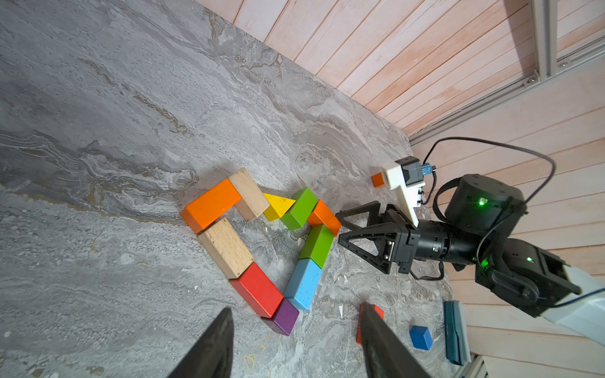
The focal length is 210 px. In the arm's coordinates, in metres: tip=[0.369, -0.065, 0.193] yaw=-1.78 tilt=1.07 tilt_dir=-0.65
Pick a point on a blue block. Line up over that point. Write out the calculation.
Blue block: at (299, 292)
Spot straight below the gripper: (193, 306)
Gap right in the picture ≈ 0.120 m
Gap up in the picture ≈ 0.013 m
Picture right, in the arm's axes = (cos(yaw), sin(yaw)) = (cos(-1.78), sin(-1.78)) = (-0.208, -0.978)
Picture up, in the arm's axes = (-sin(yaw), cos(yaw)) = (0.978, -0.208)
Move = gap right * picture right + gap up * picture up = 0.120 * (-0.208, -0.978) + 0.013 * (0.978, -0.208) = (-0.012, -0.120) m
Target = tip + move = (0.369, -0.065) + (-0.012, -0.120) = (0.357, -0.185) m
Distance to move = sqrt((-0.012)^2 + (-0.120)^2) = 0.121 m
Lined up before the move (within 0.02 m)? 0.121 >= 0.02, so no
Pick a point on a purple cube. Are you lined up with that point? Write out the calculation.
Purple cube: at (282, 320)
Spot straight below the gripper: (193, 306)
Gap right in the picture ≈ 0.095 m
Gap up in the picture ≈ -0.016 m
Picture right, in the arm's axes = (cos(yaw), sin(yaw)) = (cos(-1.78), sin(-1.78)) = (-0.208, -0.978)
Picture up, in the arm's axes = (-sin(yaw), cos(yaw)) = (0.978, -0.208)
Move = gap right * picture right + gap up * picture up = 0.095 * (-0.208, -0.978) + (-0.016) * (0.978, -0.208) = (-0.035, -0.090) m
Target = tip + move = (0.369, -0.065) + (-0.035, -0.090) = (0.334, -0.155) m
Distance to move = sqrt((-0.035)^2 + (-0.090)^2) = 0.097 m
Lined up (within 0.02 m)? 0.097 >= 0.02, so no
